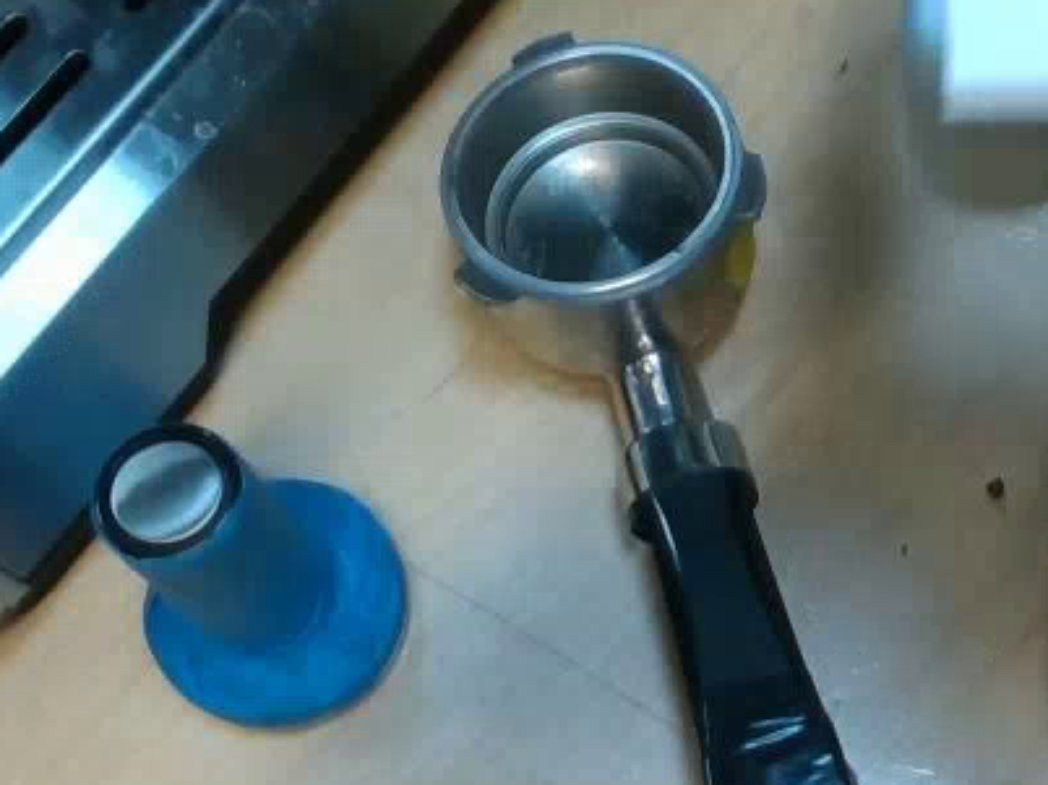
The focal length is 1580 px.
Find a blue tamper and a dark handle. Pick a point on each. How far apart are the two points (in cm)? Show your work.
Blue tamper: at (277, 582), depth ≈ 28.2 cm
Dark handle: at (775, 765), depth ≈ 27.9 cm
Difference across the image ≈ 9.4 cm
Depth difference = 28.2 − 27.9 = 0.3 cm
Distance = √(difference across the image² + depth difference²) = √(9.4² + 0.3²) = 9.4 cm
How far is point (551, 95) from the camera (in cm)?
31.7
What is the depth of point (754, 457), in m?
0.328
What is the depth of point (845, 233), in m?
0.343
